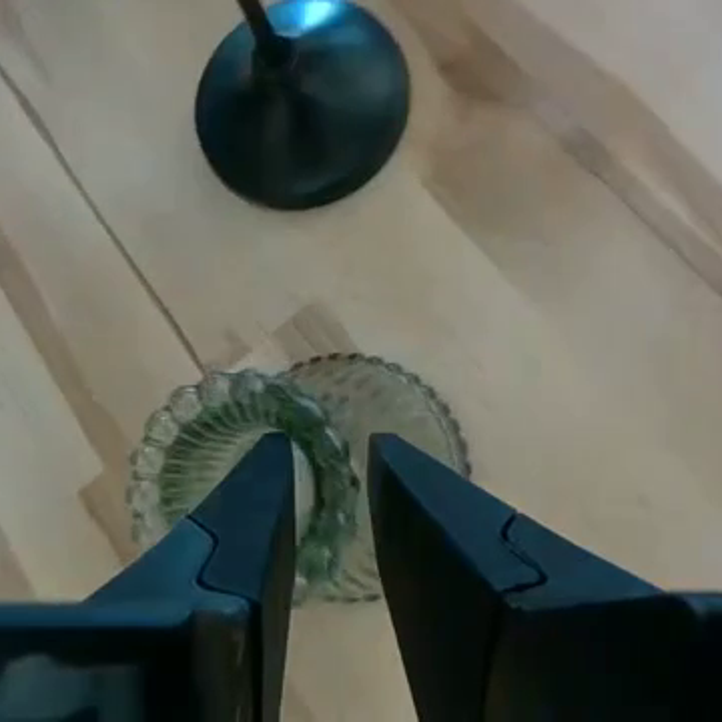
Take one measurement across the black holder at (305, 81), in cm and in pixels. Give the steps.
Actual size: about 6.6 cm
Opposite edges: (197, 105), (408, 105)
Apparent size = 408 - 197 = 211 px
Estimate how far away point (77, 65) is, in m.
0.234
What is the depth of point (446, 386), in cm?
18.1
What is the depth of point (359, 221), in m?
0.195
